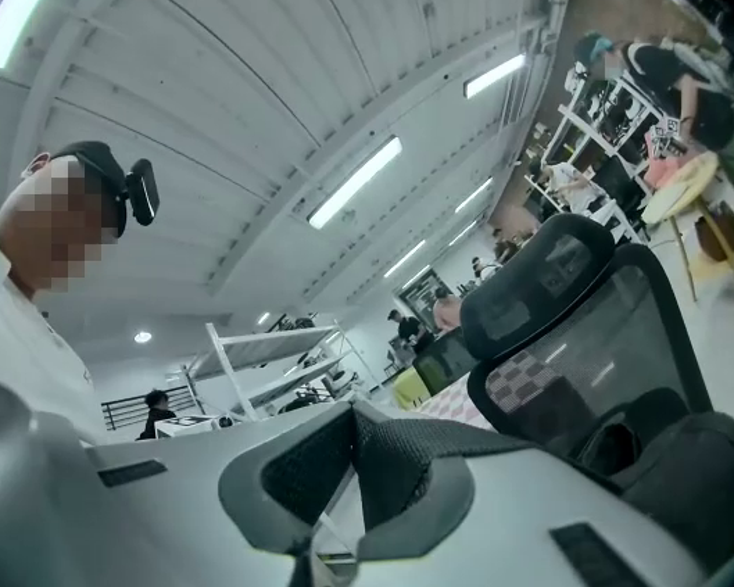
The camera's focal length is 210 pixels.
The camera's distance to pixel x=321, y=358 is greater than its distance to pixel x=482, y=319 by 6.1 feet.
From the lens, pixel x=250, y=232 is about 6.3 feet away.
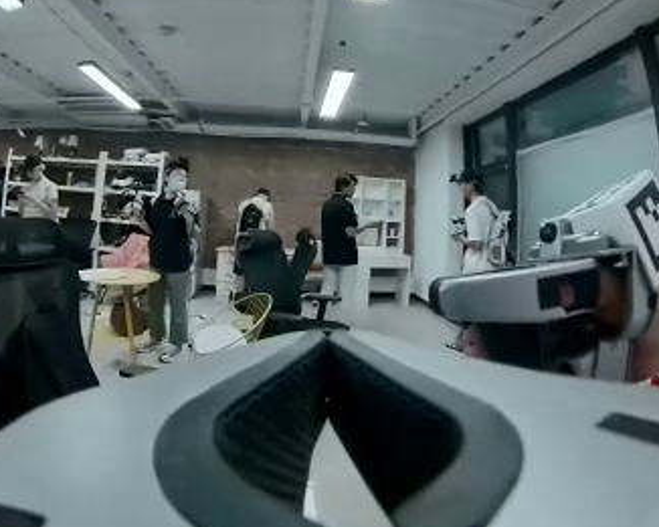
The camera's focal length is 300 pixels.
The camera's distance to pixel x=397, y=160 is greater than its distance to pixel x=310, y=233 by 6.0 feet.
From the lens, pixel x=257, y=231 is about 7.0 feet away.
